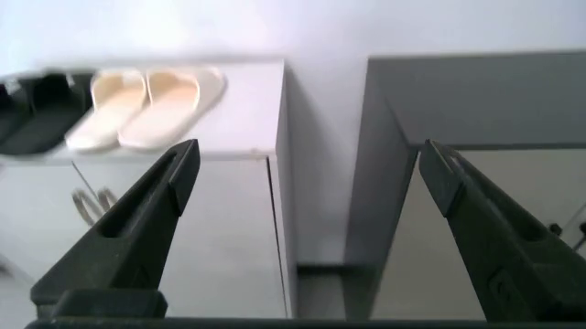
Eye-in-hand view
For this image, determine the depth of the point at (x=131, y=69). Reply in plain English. The camera is separated from the point at (x=131, y=69) by 526 mm.
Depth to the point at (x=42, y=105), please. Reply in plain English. Measured from the camera, the point at (x=42, y=105) is 448 mm away.
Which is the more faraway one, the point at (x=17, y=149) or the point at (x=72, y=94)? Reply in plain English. Comparing the point at (x=72, y=94) and the point at (x=17, y=149), the more distant object is the point at (x=72, y=94).
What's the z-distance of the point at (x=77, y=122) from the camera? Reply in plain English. The picture puts the point at (x=77, y=122) at a depth of 410 mm.
